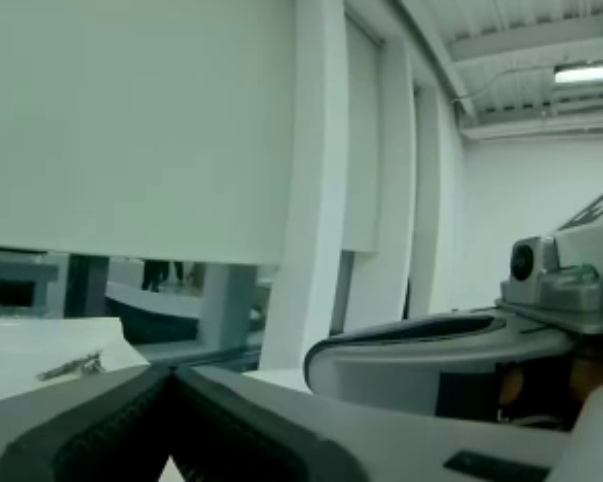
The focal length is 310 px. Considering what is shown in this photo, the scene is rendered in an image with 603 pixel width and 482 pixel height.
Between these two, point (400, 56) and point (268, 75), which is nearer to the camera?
point (268, 75)

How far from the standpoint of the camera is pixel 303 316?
50.59 inches

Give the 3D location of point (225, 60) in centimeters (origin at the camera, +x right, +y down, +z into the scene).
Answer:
(-23.2, -65.4, 100.7)

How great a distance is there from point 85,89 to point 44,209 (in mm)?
345

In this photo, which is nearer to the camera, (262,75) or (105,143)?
(105,143)

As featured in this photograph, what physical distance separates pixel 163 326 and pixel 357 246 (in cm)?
120.0

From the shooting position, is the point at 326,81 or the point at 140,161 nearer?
the point at 140,161

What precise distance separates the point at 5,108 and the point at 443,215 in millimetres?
3159

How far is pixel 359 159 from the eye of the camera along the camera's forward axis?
1.911m

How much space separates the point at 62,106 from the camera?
1.864 feet

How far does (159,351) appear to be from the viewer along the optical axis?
4.483 ft

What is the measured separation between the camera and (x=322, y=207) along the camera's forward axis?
50.84 inches

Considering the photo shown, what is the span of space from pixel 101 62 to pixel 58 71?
13.0 centimetres

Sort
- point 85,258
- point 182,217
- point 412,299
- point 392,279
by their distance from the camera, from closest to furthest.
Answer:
point 85,258 → point 182,217 → point 392,279 → point 412,299

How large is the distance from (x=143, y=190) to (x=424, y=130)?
2.784 meters

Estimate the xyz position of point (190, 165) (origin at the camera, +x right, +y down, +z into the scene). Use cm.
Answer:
(-33.9, -24.1, 92.4)

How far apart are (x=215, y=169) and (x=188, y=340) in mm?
1057

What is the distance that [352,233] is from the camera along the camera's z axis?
1.897 metres

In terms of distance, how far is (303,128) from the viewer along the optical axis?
1.338m

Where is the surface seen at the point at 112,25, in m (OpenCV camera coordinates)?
(-0.483, -0.627, 0.645)

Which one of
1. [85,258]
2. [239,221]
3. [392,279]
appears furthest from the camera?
[392,279]

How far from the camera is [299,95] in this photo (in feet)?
4.426

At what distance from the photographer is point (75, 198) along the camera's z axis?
0.628 m
